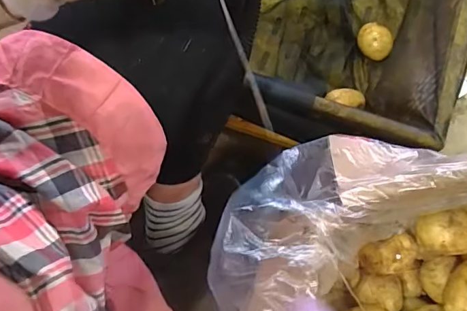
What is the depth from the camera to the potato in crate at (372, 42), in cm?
78.2
